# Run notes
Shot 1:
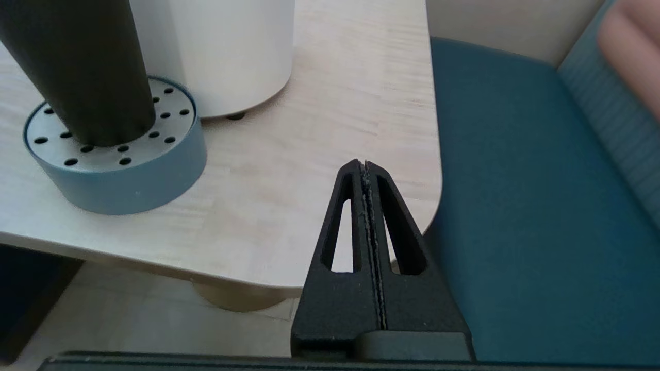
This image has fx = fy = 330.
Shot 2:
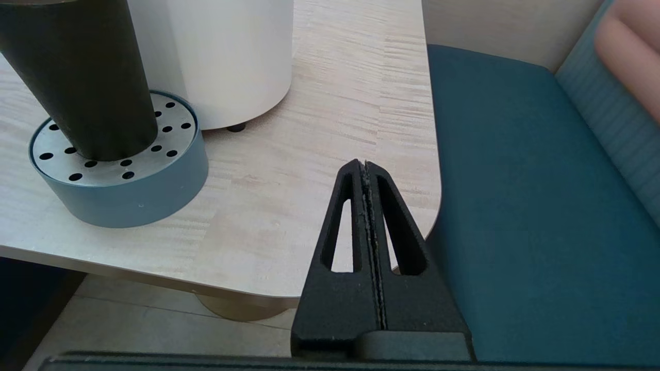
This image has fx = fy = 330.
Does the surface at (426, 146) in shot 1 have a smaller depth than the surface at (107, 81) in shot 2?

No

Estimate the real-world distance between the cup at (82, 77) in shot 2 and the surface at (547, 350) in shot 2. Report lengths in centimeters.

63.8 cm

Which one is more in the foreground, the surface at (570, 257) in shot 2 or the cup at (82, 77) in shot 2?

The cup at (82, 77) in shot 2

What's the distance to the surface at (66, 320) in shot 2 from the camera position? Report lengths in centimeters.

93.9 cm

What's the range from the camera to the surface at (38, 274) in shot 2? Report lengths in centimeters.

87.5 cm

